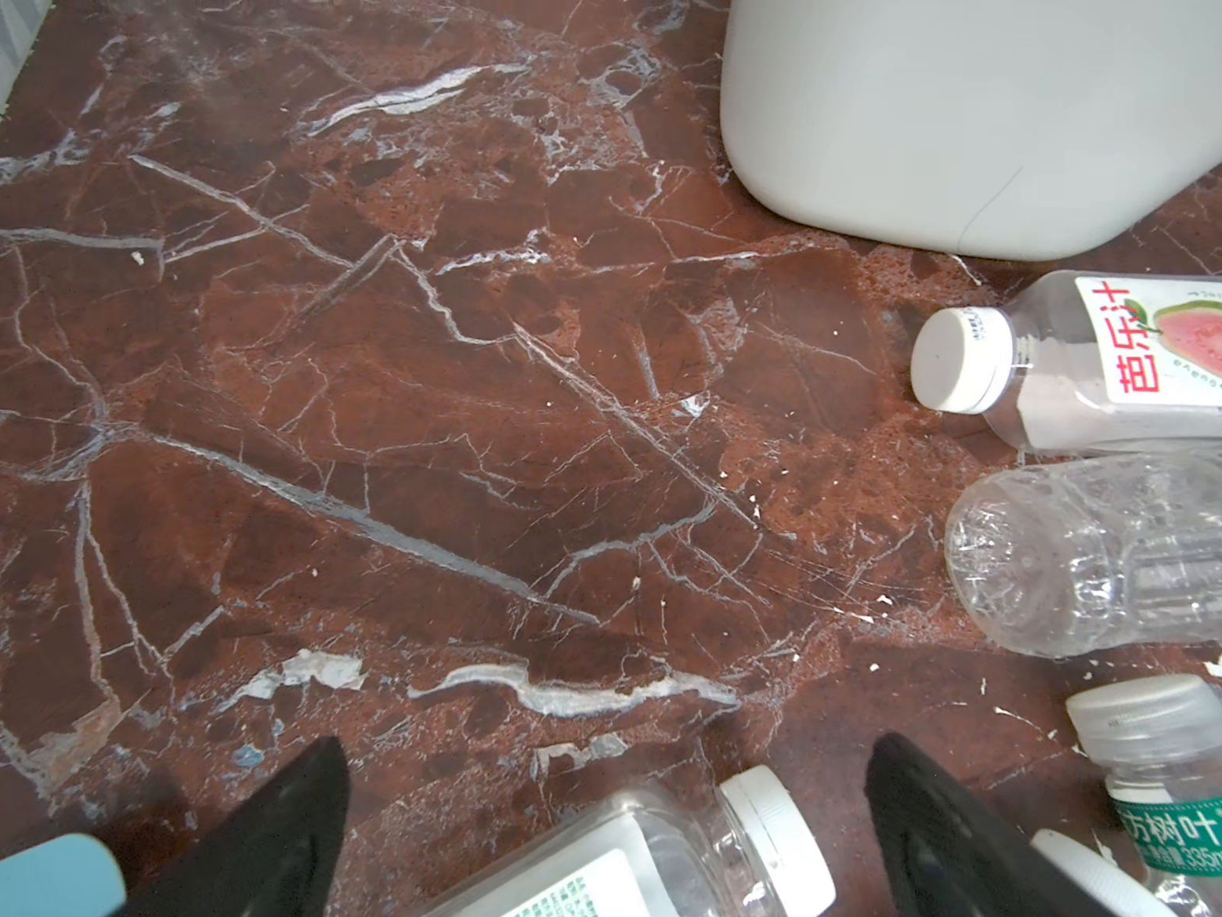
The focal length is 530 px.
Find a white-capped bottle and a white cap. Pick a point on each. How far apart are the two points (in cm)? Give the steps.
White-capped bottle: pixel (645, 870), depth ≈ 15.2 cm
White cap: pixel (765, 811), depth ≈ 16.0 cm
Gap across the image ≈ 3.8 cm
Depth gap = 16.0 − 15.2 = 0.8 cm
Total distance = √(gap across the image² + depth gap²) = √(3.8² + 0.8²) = 3.9 cm
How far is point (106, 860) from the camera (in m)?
0.166
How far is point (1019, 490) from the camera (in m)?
0.180
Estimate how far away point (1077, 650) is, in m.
0.169
